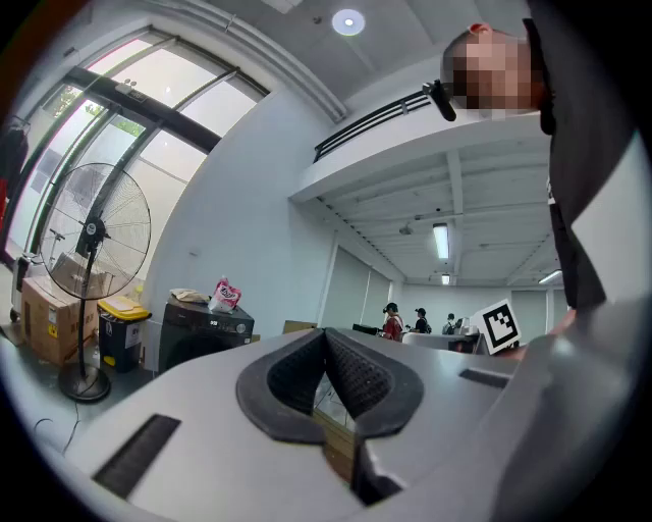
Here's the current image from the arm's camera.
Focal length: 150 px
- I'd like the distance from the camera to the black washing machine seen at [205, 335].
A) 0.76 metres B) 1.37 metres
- A
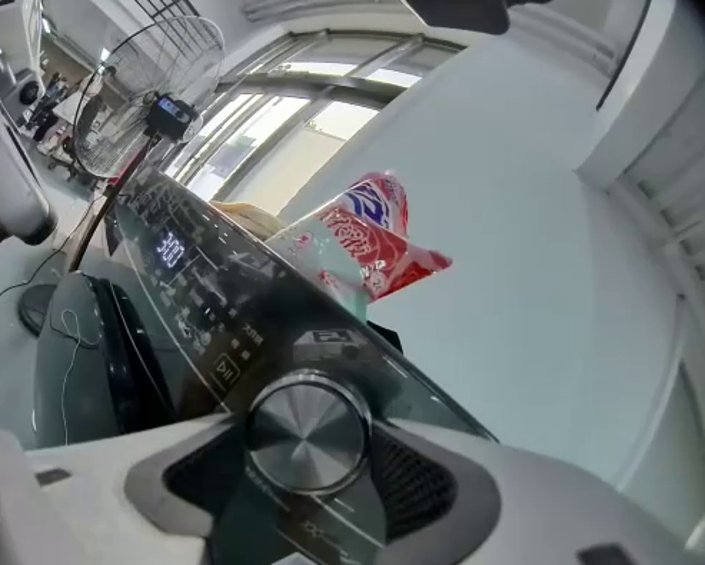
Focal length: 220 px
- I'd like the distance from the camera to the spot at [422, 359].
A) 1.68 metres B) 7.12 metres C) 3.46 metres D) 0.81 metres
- D
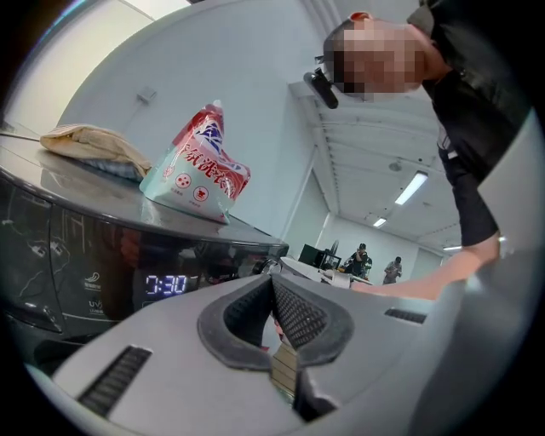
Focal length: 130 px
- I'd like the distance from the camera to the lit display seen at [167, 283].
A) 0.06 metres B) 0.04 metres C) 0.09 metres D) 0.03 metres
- C
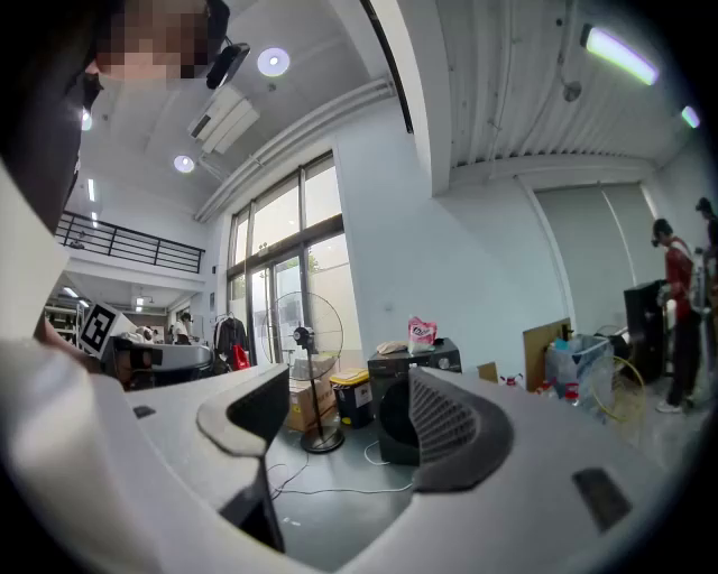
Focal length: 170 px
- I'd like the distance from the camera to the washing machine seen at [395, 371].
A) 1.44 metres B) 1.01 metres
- B
